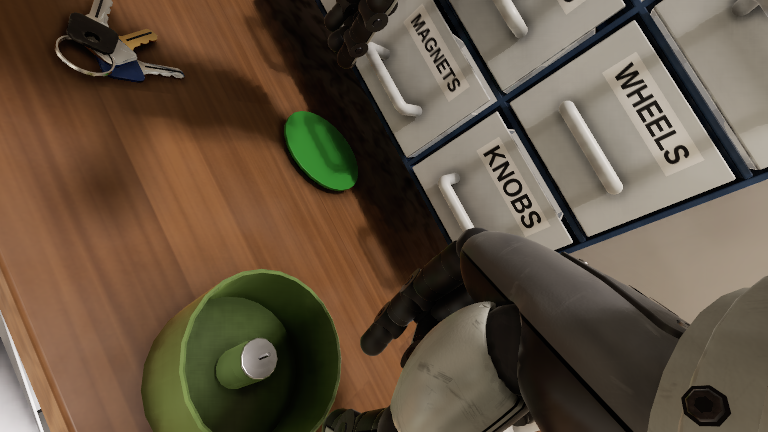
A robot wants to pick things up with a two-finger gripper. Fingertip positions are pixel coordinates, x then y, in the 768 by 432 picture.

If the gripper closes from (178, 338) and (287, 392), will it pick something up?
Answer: No

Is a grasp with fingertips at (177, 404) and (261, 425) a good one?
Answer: No

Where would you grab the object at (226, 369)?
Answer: [[226, 327], [248, 410]]

